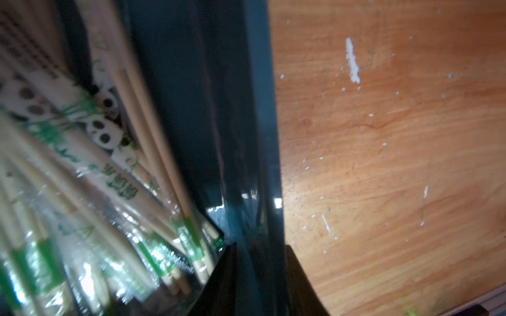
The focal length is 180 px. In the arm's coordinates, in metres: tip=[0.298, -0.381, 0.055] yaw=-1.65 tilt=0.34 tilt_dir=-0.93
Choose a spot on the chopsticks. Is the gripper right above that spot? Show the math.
Chopsticks: pixel (82, 191)
Where the gripper would land: (243, 217)
Offset right in the image ≈ -0.082 m
Offset up in the image ≈ 0.034 m
Image right, in the arm's axes = (cos(yaw), sin(yaw)) = (cos(-1.65), sin(-1.65)) = (-0.079, -0.997)
Image up, in the arm's axes = (-sin(yaw), cos(yaw)) = (0.997, -0.079)
Move = offset right × image right + offset up × image up = -0.082 × (-0.079, -0.997) + 0.034 × (0.997, -0.079) = (0.040, 0.079) m
Target = tip + move = (0.298, -0.381) + (0.040, 0.079) = (0.338, -0.302) m
Distance to move = √(0.040² + 0.079²) = 0.089 m
Lined up (within 0.02 m)? 0.089 ≥ 0.02, so no
